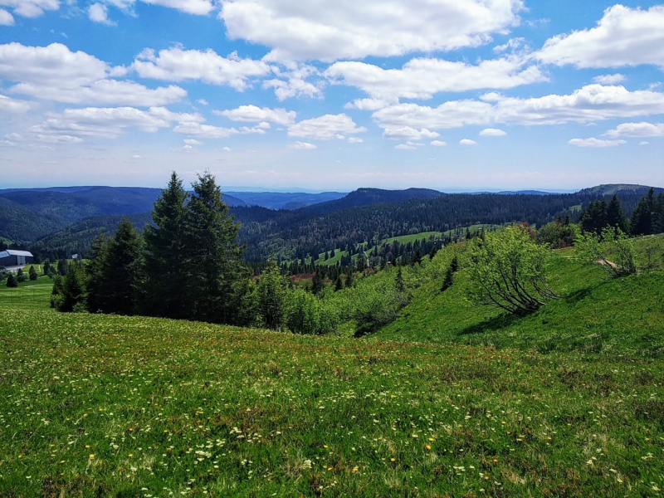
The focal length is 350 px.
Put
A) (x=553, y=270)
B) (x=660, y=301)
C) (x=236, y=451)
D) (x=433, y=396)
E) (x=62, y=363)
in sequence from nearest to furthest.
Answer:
(x=236, y=451) → (x=433, y=396) → (x=62, y=363) → (x=660, y=301) → (x=553, y=270)

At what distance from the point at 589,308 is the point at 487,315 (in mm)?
10045

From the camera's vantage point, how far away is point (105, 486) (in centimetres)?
638

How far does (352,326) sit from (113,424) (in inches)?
2366

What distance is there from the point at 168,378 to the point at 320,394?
18.9ft

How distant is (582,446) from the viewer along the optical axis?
7770mm

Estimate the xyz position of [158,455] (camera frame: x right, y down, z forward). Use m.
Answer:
(-3.74, 4.46, 7.51)

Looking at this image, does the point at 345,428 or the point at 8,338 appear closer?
the point at 345,428

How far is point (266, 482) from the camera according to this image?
6680mm

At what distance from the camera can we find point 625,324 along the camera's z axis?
21.3 metres

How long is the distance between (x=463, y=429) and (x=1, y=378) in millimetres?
14912

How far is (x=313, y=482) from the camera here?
669cm

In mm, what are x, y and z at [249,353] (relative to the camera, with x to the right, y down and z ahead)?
(-4084, 5151, 17188)

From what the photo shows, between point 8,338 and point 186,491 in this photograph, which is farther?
point 8,338

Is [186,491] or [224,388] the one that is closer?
[186,491]

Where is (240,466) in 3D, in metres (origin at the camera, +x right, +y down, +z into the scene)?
(-1.90, 4.52, 7.21)

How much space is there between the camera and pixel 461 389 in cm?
1165

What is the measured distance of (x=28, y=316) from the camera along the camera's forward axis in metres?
28.5

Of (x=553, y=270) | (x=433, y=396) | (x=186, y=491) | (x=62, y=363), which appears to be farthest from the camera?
(x=553, y=270)

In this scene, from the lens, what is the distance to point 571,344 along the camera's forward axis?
19156mm

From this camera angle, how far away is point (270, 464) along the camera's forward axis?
7297 mm

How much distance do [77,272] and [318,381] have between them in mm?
58874

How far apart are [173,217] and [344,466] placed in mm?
39963
